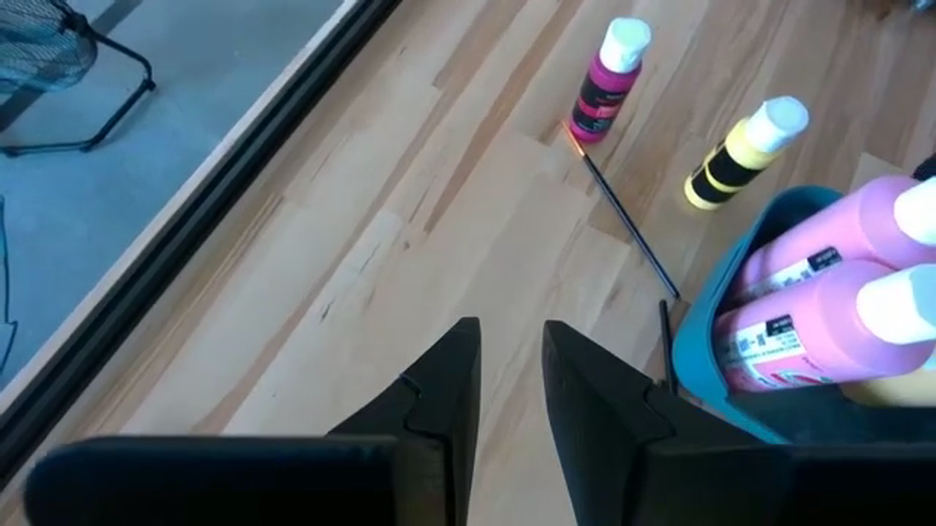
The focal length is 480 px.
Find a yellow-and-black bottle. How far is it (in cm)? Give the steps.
Location: (746, 154)
Edges: (693, 203), (797, 99)
Apparent size = sqrt((797 - 693)**2 + (203 - 99)**2) = 147 px
Actual size ~ 9.9 cm
Depth = focal length * actual size / apparent size = 480 * 9.9 / 147 = 32.3 cm
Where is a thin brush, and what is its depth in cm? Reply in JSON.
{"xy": [629, 227], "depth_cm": 35.5}
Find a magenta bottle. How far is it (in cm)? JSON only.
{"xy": [607, 81], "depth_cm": 31.5}
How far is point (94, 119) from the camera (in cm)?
135.8
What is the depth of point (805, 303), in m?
0.211
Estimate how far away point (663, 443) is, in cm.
5.7
